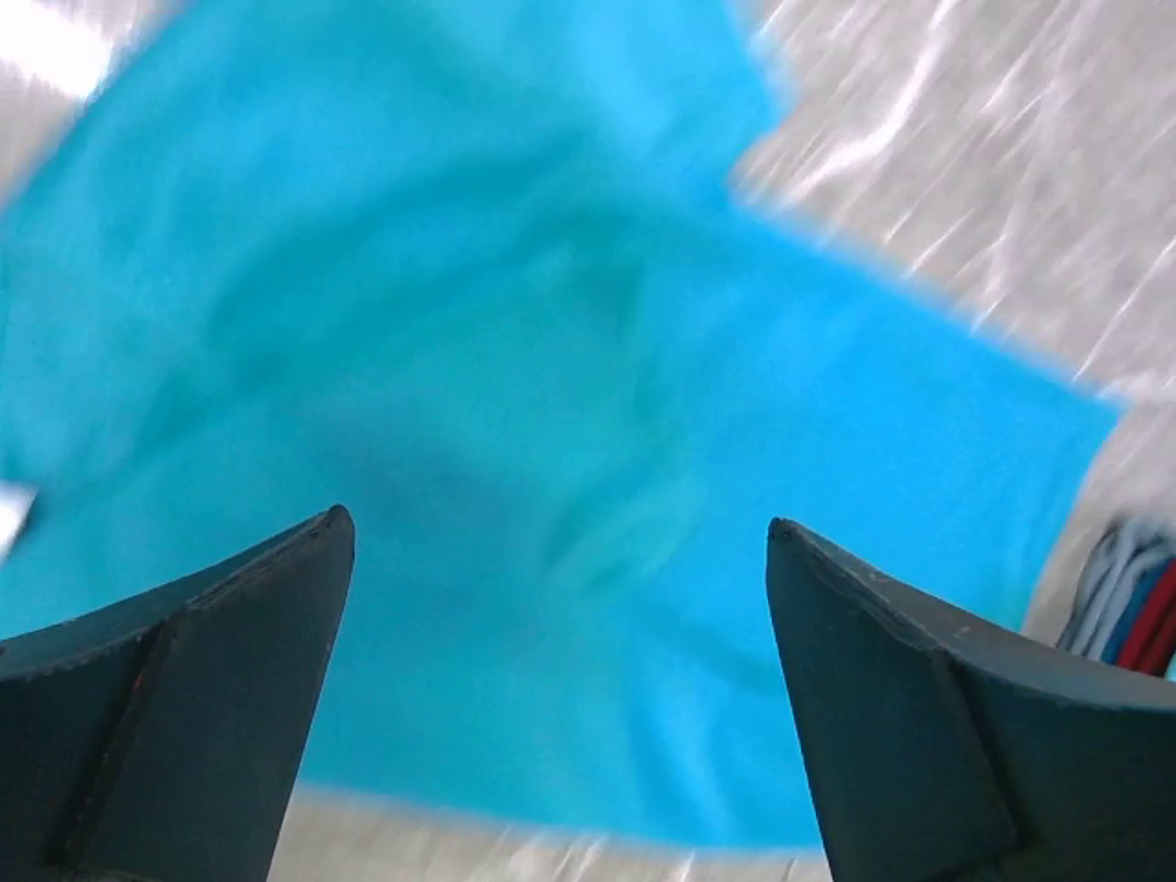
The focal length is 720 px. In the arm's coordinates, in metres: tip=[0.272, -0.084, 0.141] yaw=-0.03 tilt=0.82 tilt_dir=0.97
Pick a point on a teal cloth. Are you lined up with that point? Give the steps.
Teal cloth: pixel (418, 265)
Going straight down, the gripper lands at: (394, 424)
Error right in the picture ~ 0.011 m
Error up in the picture ~ 0.056 m
Picture right, in the arm's axes = (cos(yaw), sin(yaw)) = (cos(-0.03), sin(-0.03)) = (1.000, -0.030)
Picture up, in the arm's axes = (-sin(yaw), cos(yaw)) = (0.030, 1.000)
Move = error right * picture right + error up * picture up = 0.011 * (1.000, -0.030) + 0.056 * (0.030, 1.000) = (0.013, 0.056) m
Target = tip + move = (0.272, -0.084) + (0.013, 0.056) = (0.285, -0.028) m
Distance to move = sqrt(0.013**2 + 0.056**2) = 0.057 m
Lined up (within 0.02 m)? 0.057 >= 0.02, so no
